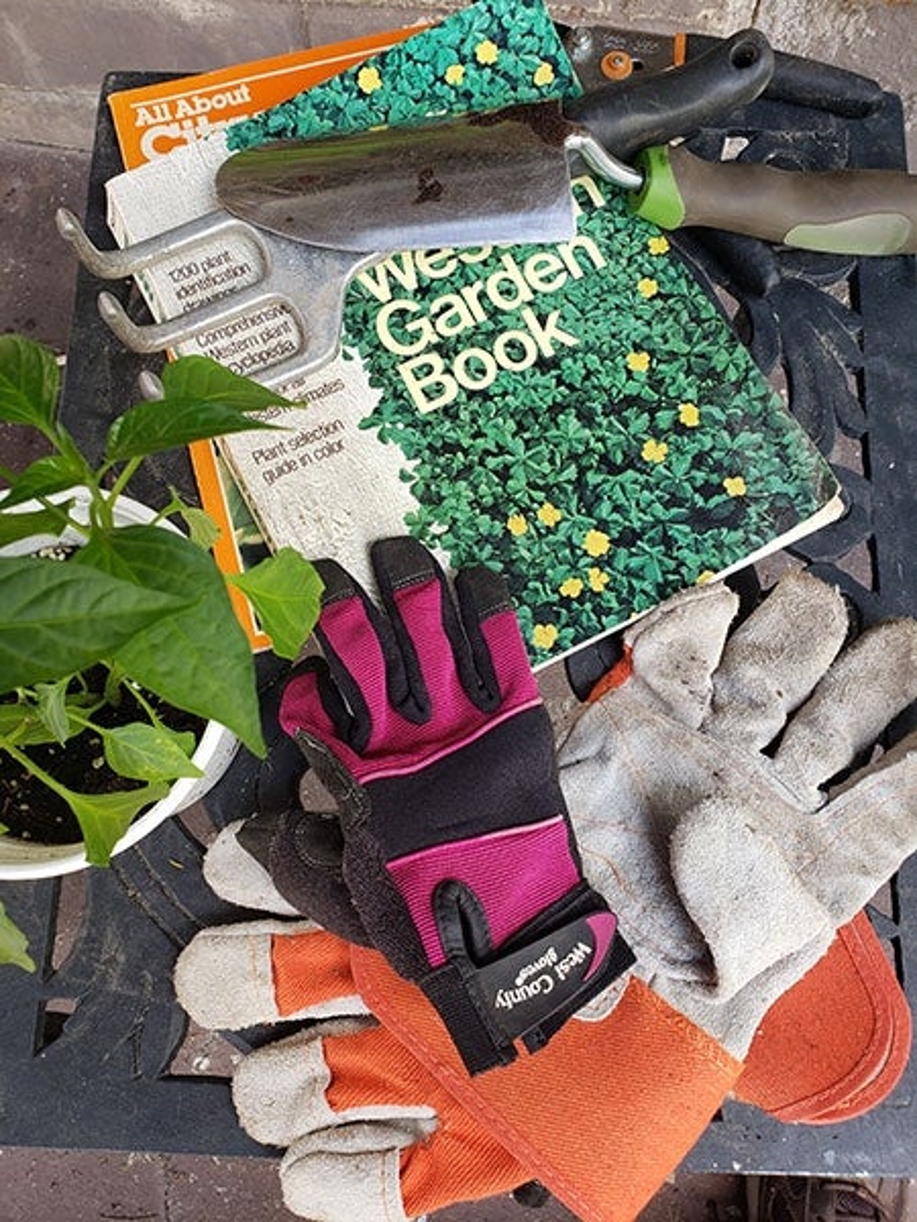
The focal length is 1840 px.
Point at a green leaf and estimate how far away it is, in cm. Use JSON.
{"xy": [186, 630], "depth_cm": 61.7}
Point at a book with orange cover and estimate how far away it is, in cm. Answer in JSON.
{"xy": [188, 125], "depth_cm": 90.0}
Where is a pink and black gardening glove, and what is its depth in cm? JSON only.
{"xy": [443, 807], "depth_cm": 83.2}
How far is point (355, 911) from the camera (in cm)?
83.9
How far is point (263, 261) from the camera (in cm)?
86.6
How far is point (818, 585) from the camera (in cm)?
88.8
